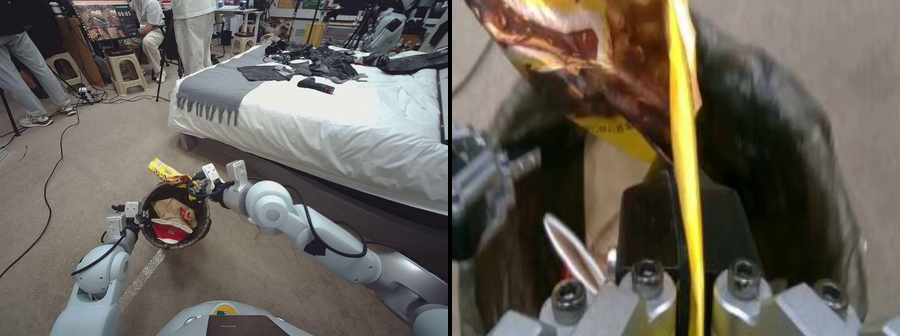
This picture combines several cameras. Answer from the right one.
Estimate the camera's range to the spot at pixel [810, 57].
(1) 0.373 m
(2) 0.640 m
2
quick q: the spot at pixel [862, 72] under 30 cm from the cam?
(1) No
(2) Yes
1
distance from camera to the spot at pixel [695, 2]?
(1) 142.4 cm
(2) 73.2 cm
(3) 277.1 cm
2
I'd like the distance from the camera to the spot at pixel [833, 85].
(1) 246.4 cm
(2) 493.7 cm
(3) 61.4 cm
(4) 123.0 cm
3
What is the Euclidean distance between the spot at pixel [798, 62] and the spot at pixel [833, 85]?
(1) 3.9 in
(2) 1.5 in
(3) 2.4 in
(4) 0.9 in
3
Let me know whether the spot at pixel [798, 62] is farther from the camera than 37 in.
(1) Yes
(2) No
2
